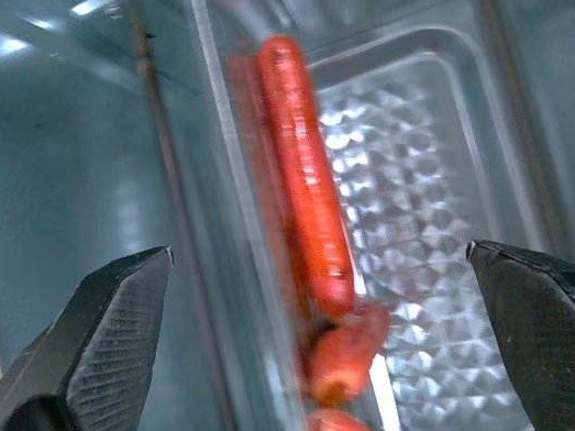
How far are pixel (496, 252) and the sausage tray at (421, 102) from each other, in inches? 6.6 in
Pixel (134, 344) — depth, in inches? 2.9 in
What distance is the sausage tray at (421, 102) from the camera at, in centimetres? 23.9 cm
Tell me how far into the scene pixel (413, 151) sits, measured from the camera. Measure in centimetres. 24.1 cm
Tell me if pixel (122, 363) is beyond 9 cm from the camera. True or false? false
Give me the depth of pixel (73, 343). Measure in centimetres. 5.9 cm
